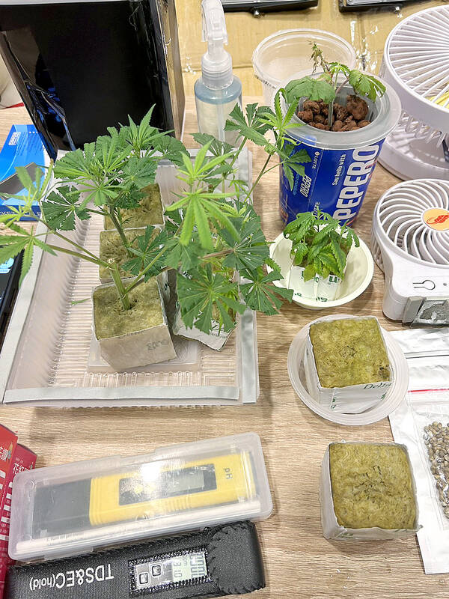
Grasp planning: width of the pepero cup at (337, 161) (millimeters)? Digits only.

102

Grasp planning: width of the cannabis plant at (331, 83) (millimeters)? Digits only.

82

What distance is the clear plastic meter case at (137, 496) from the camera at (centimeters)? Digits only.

50.8

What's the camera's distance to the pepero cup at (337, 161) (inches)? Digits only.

21.8

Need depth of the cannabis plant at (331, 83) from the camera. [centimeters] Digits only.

57.1

